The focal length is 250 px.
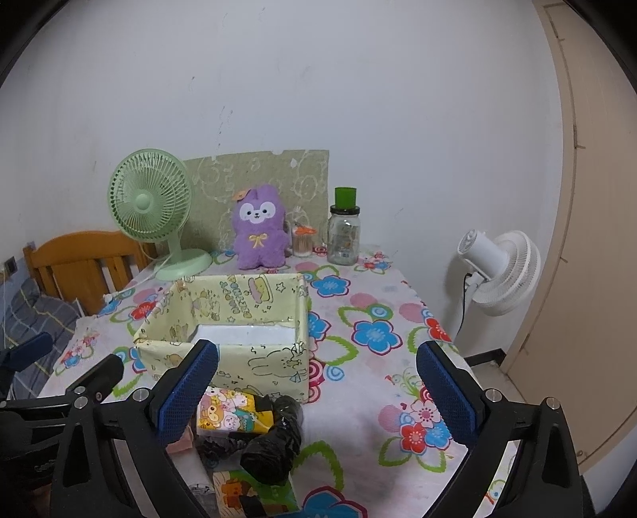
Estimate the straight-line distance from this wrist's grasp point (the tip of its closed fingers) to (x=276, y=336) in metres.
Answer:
0.247

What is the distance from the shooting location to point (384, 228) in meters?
0.723

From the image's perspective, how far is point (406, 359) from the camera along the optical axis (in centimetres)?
32.5

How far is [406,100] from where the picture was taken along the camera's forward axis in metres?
0.550

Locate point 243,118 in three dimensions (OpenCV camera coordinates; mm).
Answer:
(-197, -417, 551)

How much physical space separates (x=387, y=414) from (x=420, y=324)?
0.643 feet

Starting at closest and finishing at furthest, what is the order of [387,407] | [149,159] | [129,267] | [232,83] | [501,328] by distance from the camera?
[387,407] < [149,159] < [232,83] < [129,267] < [501,328]

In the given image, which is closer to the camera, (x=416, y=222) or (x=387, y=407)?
(x=387, y=407)

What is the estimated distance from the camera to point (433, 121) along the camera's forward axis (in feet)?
1.900

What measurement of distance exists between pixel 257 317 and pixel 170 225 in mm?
310

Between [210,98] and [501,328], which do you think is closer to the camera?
[210,98]

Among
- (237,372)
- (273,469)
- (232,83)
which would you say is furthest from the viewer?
(232,83)

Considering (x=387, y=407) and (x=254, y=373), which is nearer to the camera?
(x=254, y=373)

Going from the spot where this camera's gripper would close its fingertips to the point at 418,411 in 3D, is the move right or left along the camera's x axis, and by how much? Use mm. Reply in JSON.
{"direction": "right", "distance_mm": 121}

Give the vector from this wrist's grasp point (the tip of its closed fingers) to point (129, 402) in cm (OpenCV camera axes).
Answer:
(-6.4, 0.7, -7.4)

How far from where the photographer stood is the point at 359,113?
0.568m

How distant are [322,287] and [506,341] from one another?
1249 mm

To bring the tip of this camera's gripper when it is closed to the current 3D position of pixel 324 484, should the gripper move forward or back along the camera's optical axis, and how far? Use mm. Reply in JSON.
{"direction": "forward", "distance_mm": 42}

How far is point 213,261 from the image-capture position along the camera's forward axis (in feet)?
2.094

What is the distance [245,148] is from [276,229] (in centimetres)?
25.3

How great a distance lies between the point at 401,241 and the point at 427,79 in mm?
543

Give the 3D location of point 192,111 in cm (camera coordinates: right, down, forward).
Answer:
(-35.0, -45.4, 51.7)

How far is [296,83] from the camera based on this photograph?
51.6 centimetres

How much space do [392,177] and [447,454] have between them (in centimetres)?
67.4

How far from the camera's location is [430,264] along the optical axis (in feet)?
2.591

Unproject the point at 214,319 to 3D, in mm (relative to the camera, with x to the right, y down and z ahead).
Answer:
(-165, 76, 368)

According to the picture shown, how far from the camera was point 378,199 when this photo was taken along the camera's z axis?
0.683 meters
